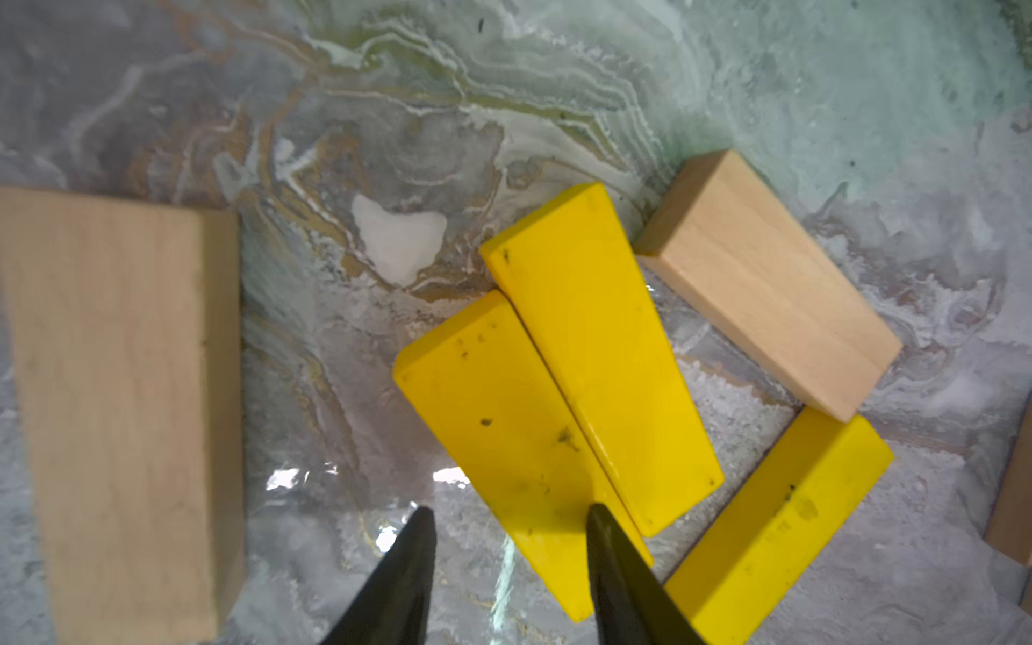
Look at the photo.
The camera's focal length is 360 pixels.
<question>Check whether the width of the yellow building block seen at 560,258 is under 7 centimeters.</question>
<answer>yep</answer>
